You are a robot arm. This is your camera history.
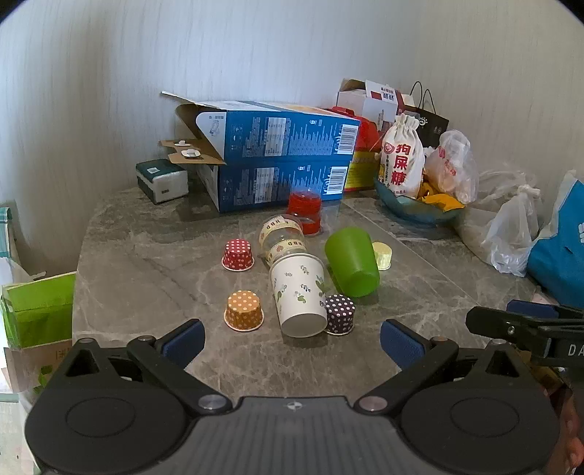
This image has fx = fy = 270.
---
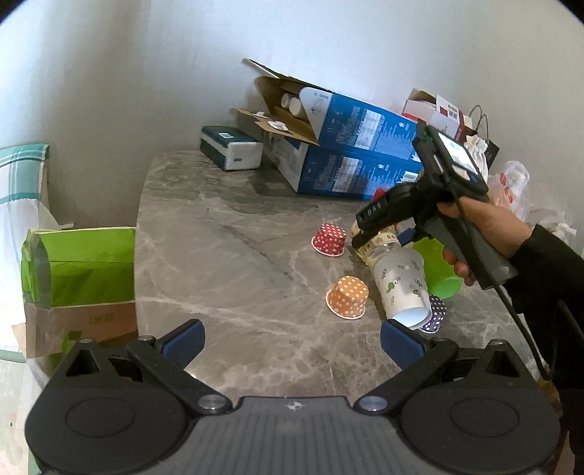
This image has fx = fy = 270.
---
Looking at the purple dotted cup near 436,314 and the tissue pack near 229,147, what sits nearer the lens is the purple dotted cup.
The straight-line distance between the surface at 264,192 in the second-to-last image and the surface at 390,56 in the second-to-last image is 30.5 inches.
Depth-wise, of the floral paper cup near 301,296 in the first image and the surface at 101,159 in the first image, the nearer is the floral paper cup near 301,296 in the first image.
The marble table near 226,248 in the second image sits 13.5 inches from the camera.
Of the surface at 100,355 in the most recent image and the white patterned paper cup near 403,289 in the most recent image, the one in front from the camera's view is the surface at 100,355 in the most recent image.
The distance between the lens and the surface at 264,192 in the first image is 21.7 inches.
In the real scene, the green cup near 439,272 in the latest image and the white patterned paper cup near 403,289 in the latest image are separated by 4.0 inches, point to point.
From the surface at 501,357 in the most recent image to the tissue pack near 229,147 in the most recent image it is 21.1 inches.
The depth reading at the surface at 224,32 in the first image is 19.6 inches.
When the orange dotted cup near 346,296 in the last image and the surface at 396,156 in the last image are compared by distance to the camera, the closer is the orange dotted cup near 346,296 in the last image.
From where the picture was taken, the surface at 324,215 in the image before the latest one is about 22.6 inches away.
